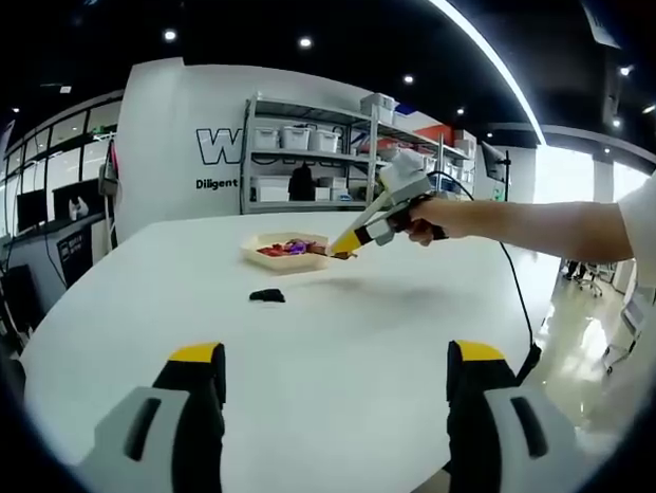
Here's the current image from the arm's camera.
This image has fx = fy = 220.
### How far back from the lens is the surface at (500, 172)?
That's 1.61 meters.

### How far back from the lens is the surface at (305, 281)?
That's 0.39 meters.

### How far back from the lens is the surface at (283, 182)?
That's 2.41 meters.

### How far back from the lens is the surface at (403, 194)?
That's 0.31 meters.

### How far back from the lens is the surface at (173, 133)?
That's 1.91 meters.

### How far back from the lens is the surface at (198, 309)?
That's 0.28 meters.

